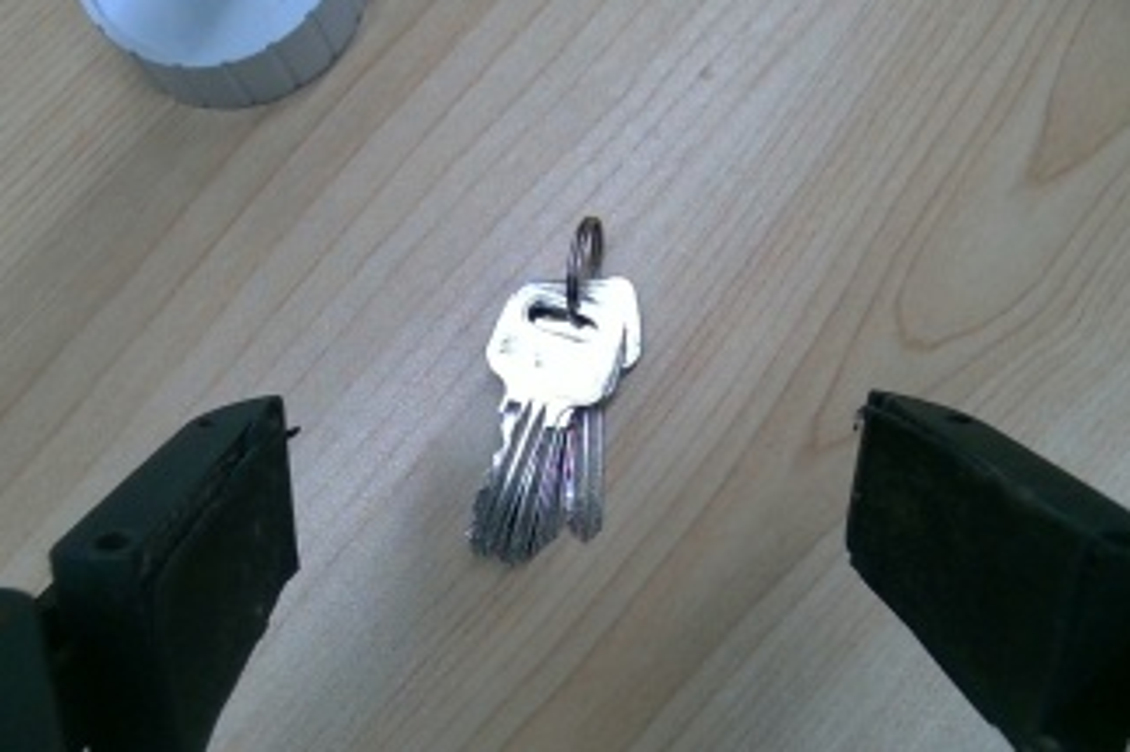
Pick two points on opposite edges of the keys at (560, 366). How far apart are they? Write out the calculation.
Real span: about 6.8 cm
Endpoints: (515, 560), (595, 219)
Span in pixels = sqrt((595 - 515)^2 + (560 - 219)^2) = 350 px
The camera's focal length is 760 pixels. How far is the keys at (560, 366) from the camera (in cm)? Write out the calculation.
Depth = focal length * real span / span in pixels = 760 * 6.8 / 350 = 14.8 cm
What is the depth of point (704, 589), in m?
0.146
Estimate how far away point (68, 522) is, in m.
0.156
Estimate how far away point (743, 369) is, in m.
0.150
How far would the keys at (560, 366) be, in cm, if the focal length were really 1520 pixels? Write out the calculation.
Depth = focal length * real span / span in pixels = 1520 * 6.8 / 350 = 29.5 cm
